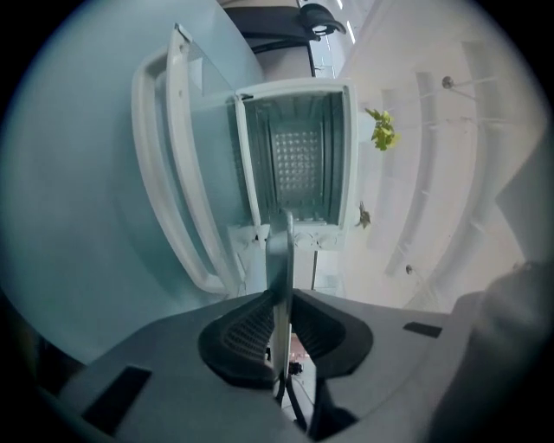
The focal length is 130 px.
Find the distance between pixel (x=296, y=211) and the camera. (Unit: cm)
42 cm.

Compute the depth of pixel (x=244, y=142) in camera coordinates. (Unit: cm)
25 cm.

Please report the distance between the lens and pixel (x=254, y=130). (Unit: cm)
28 cm.

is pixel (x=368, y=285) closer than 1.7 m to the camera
No.

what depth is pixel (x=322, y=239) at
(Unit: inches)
13 in.

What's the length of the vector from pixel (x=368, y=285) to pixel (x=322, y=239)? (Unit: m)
4.26 m.

